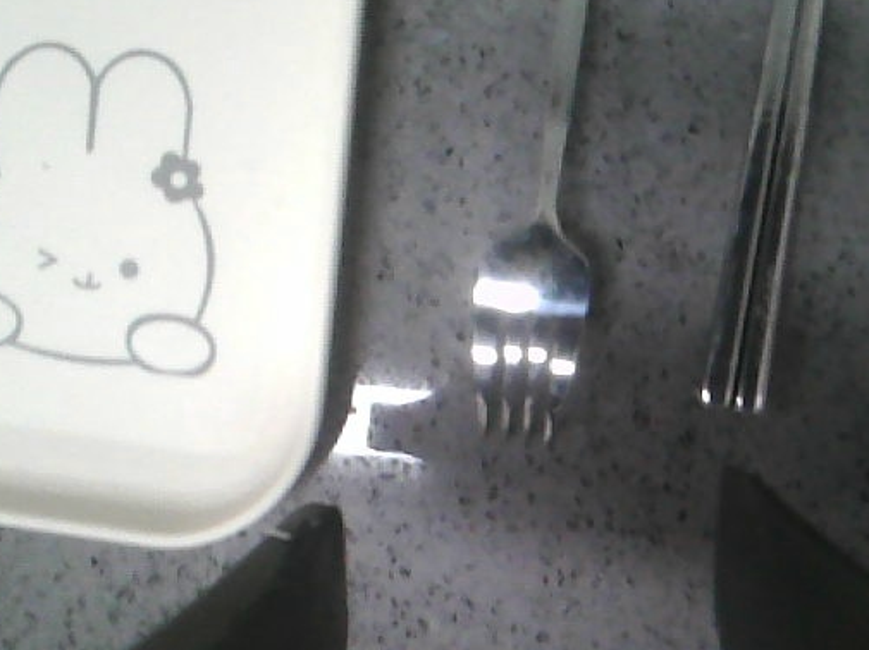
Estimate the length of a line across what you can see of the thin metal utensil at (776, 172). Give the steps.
Physical span ~ 1.2 cm
Edges: (745, 167), (797, 176)
Apparent span = sqrt((797 - 745)**2 + (176 - 167)**2) = 53 px
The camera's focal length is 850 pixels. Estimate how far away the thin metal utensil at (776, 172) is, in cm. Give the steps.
Distance from the camera = focal length * physical span / apparent span = 850 * 1.2 / 53 = 19.2 cm
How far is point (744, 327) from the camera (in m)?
0.191
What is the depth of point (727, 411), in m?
0.193
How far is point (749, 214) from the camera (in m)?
0.189
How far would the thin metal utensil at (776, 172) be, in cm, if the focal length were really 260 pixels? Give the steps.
Distance from the camera = focal length * physical span / apparent span = 260 * 1.2 / 53 = 5.9 cm
